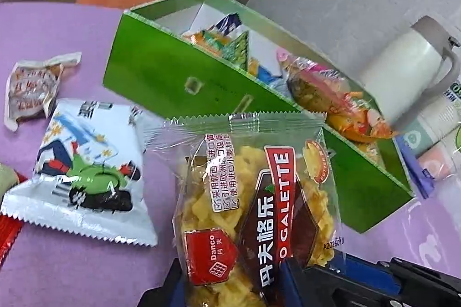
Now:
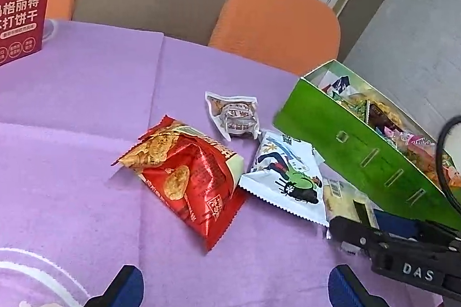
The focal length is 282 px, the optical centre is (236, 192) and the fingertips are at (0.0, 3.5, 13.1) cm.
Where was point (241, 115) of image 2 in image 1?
[27, 88]
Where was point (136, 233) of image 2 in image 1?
out of view
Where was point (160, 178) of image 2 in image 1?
out of view
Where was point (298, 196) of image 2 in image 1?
[96, 205]
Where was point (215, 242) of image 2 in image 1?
out of view
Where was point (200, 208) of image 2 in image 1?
out of view
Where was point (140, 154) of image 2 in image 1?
out of view
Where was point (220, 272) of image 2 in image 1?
out of view
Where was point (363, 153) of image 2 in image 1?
[230, 105]
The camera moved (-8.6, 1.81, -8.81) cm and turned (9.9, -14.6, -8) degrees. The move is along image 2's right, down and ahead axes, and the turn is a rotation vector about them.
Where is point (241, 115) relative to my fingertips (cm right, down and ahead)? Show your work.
In image 1: (27, 88)
Lens distortion: too large to triangulate
Depth ≈ 25.4 cm
Right of the camera ≈ 0.5 cm
Down from the camera ≈ -7.1 cm
Offset = (right, down, depth) - fingertips = (0.5, -7.1, 25.4) - (0.0, 3.5, 13.1) = (0.5, -10.6, 12.3) cm
Between the fingers? no
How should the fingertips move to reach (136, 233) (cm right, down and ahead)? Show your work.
In image 1: out of view, so can't triangulate
Depth ≈ 16.9 cm
Right of the camera ≈ -6.3 cm
Down from the camera ≈ 2.6 cm
Offset = (right, down, depth) - fingertips = (-6.3, 2.6, 16.9) - (0.0, 3.5, 13.1) = (-6.3, -0.9, 3.8) cm
Between the fingers? no
